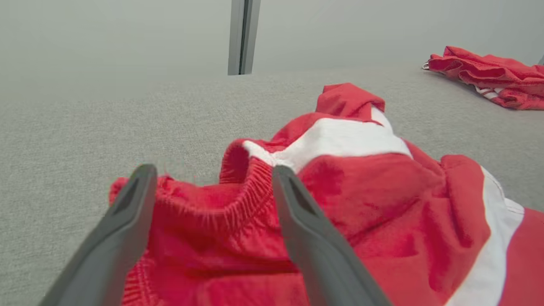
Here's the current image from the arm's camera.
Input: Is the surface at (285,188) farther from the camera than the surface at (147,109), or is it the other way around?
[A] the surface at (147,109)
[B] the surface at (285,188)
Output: [A] the surface at (147,109)
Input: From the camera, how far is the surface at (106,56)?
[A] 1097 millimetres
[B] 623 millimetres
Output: [B] 623 millimetres
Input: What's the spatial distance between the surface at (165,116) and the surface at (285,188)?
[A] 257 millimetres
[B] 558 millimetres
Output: [A] 257 millimetres
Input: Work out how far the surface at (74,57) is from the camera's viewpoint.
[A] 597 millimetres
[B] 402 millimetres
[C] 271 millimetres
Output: [A] 597 millimetres
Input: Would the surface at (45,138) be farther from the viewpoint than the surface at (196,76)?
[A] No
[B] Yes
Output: [A] No
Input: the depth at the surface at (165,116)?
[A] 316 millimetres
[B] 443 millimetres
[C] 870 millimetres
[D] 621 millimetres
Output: [A] 316 millimetres
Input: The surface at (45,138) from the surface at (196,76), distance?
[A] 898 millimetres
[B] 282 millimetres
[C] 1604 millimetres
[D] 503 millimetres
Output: [D] 503 millimetres
